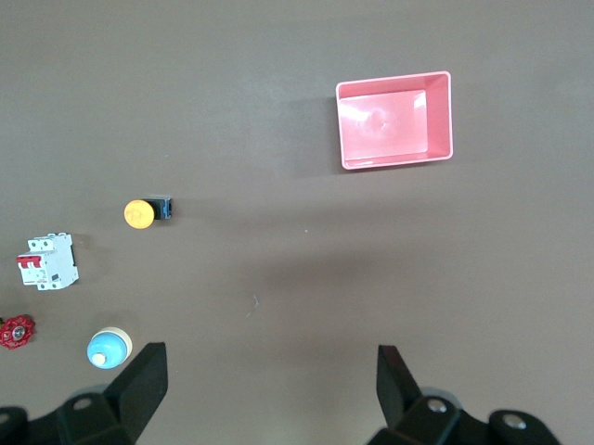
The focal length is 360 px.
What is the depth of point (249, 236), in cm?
55.4
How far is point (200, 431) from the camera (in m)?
0.625
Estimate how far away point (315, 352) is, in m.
0.593
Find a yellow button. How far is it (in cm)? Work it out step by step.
Location: (139, 213)
Endpoints: (124, 214), (154, 214)
Apparent size = 154 - 124 = 30 px
True size ~ 3.8 cm
Depth = focal length * true size / apparent size = 360 * 3.8 / 30 = 45.6 cm
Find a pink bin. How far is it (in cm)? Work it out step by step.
Location: (394, 120)
Endpoints: (339, 127), (451, 114)
Apparent size = sqrt((451 - 339)**2 + (127 - 114)**2) = 113 px
True size ~ 15.1 cm
Depth = focal length * true size / apparent size = 360 * 15.1 / 113 = 48.1 cm
